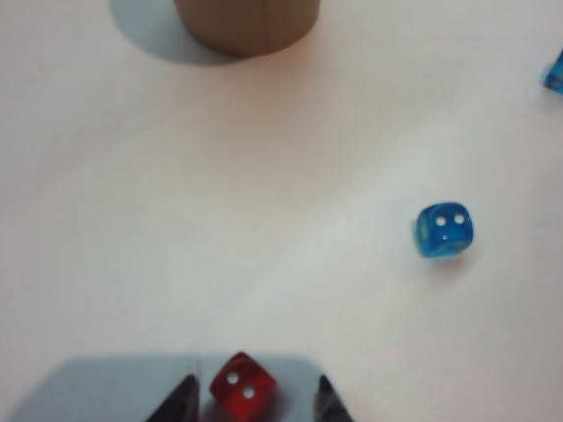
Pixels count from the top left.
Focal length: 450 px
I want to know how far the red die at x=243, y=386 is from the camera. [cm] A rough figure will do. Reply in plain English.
From the viewpoint of this photo, the red die at x=243, y=386 is 10cm away.

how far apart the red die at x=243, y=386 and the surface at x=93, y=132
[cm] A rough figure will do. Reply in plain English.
The red die at x=243, y=386 and the surface at x=93, y=132 are 9cm apart.

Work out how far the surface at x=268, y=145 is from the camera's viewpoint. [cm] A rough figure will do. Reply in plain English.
The distance from the camera to the surface at x=268, y=145 comes out to 14cm.

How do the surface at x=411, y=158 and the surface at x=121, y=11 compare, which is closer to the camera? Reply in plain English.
Checking the surface at x=411, y=158 against the surface at x=121, y=11, the one with less depth is the surface at x=411, y=158.

